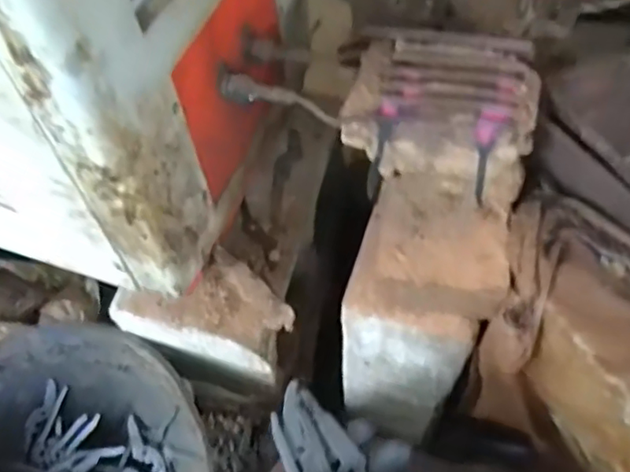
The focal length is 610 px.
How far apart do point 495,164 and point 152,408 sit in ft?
1.840

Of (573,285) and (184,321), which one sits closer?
(573,285)

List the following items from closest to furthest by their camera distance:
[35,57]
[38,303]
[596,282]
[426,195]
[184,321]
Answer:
1. [35,57]
2. [596,282]
3. [426,195]
4. [184,321]
5. [38,303]

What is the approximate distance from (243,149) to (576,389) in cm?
39.6

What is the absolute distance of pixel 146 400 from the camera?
2.714 ft

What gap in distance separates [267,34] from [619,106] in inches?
14.05

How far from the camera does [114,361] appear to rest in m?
0.748

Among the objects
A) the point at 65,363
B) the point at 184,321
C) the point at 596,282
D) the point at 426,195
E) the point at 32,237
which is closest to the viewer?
the point at 596,282

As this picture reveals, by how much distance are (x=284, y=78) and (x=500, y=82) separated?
276mm

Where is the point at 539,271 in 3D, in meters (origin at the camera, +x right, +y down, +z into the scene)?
(0.187, 0.029, 0.508)

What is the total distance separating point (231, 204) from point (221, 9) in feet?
0.692

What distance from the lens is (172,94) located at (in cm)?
49.9

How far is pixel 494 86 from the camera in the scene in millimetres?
559

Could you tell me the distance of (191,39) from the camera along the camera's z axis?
1.651 feet

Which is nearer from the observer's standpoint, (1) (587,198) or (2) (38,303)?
(1) (587,198)

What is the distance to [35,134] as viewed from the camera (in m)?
0.447

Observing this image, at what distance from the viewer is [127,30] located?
42.4cm

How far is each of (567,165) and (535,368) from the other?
0.189 metres

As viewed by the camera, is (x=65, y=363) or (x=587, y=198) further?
(x=65, y=363)

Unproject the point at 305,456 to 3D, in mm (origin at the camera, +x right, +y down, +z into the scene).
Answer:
(-7, 161, 445)

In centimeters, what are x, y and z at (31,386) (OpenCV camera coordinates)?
(-36.5, 19.5, 78.8)

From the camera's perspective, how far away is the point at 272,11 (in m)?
0.652

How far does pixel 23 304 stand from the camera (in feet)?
3.564
